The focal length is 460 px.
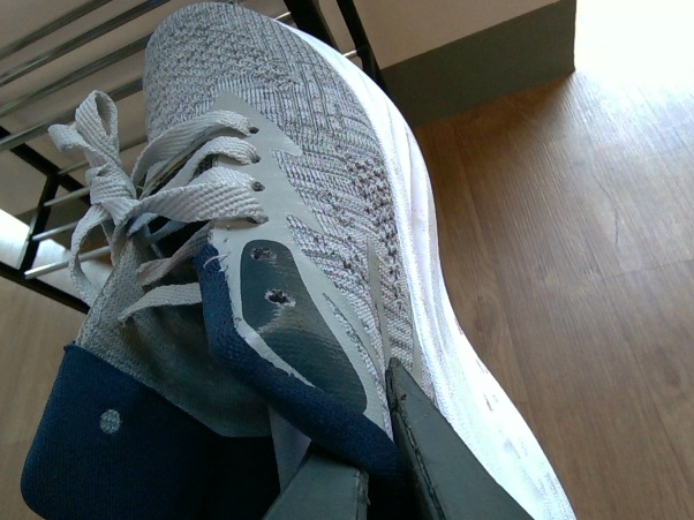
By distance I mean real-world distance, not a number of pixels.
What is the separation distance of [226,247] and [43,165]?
67.6 cm

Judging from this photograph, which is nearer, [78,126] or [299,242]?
[299,242]

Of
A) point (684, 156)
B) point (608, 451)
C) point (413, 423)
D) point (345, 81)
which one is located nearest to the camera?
point (413, 423)

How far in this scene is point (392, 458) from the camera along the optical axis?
0.07m

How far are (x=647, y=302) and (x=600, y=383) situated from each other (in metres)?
0.11

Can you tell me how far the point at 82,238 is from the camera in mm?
129

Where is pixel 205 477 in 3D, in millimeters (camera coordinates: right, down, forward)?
(-33, 52, 106)

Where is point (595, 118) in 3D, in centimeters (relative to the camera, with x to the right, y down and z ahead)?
(34.0, -19.4, 63.4)

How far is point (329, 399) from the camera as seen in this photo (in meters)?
0.07

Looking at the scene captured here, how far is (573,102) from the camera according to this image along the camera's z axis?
66.1 centimetres

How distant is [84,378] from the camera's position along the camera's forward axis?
10.3cm

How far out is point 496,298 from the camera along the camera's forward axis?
56.0 centimetres

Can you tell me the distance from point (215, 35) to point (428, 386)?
14.0 centimetres

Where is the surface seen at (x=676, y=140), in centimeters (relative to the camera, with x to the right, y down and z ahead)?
(41.2, -15.0, 58.0)

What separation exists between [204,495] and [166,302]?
4.7cm

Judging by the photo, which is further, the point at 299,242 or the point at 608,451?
the point at 608,451

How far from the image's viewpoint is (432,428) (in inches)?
2.87

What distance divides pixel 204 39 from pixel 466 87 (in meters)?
0.57

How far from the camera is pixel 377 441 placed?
68 mm

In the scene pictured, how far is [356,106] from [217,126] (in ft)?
0.15

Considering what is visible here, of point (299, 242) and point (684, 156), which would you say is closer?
point (299, 242)

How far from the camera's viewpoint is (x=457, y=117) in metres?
0.73

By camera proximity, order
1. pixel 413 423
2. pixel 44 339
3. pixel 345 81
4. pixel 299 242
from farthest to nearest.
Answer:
pixel 44 339 → pixel 345 81 → pixel 299 242 → pixel 413 423
